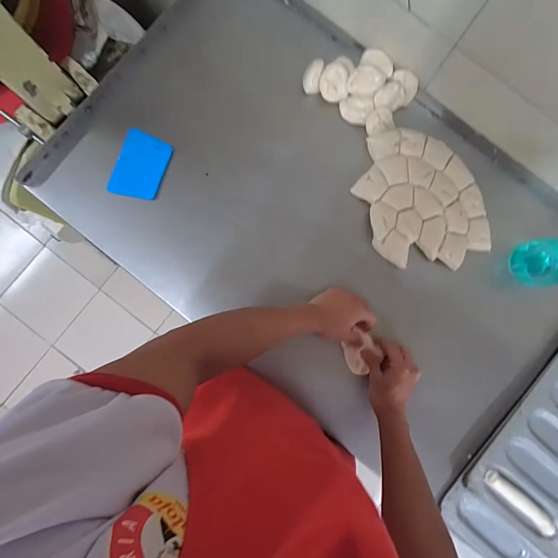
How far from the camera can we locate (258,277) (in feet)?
2.012

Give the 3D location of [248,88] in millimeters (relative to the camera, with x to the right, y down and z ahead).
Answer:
(-54, -333, 587)

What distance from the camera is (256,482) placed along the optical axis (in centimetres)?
25.4

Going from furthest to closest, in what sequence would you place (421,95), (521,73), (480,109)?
(421,95), (480,109), (521,73)

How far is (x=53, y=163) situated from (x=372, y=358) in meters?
0.682

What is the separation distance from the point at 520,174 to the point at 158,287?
711mm

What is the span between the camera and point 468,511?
1.934 feet

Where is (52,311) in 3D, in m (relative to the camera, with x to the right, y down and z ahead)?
(-0.958, 0.137, 1.418)

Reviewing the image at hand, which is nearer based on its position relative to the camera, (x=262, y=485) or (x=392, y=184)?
(x=262, y=485)

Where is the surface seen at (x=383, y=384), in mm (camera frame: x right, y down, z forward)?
(169, 171, 540)

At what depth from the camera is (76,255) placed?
138.0 centimetres

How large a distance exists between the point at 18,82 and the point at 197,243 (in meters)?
0.375

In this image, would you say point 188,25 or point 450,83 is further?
point 188,25

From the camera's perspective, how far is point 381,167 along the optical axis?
62.8cm

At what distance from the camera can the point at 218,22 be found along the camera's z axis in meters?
0.644

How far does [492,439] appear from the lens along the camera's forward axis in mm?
596

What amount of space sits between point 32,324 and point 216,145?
4.320ft

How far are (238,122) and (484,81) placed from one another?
0.408m

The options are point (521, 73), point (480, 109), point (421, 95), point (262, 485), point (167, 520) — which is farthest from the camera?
point (421, 95)

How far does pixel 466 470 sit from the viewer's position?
59.0 centimetres

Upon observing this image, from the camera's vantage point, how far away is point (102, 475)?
0.171 meters

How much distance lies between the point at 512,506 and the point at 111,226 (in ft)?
2.788

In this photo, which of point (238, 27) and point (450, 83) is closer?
point (450, 83)
